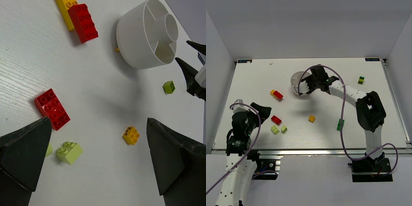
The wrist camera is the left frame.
longest side of the red brick @ (52, 108) (centimetres)	6
the orange brick @ (130, 135) width across (centimetres)	4
gripper opening for the pale lime brick @ (69, 151) (centimetres)	4
